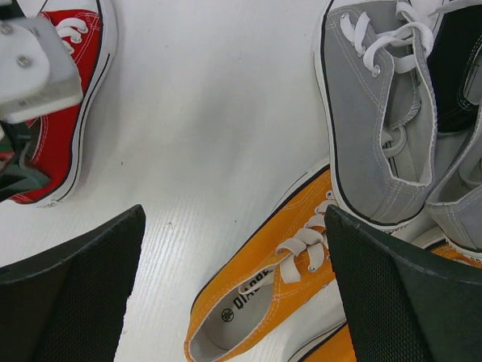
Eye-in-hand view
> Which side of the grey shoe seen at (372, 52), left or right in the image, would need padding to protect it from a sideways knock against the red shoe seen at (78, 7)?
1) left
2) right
1
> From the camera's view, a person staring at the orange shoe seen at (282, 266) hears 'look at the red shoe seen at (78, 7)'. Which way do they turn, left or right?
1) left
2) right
1
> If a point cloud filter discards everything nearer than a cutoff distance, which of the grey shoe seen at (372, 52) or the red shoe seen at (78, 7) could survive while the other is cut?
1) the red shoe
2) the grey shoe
1
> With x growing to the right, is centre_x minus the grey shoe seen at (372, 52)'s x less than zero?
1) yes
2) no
1
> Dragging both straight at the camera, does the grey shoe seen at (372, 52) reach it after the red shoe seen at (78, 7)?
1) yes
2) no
2
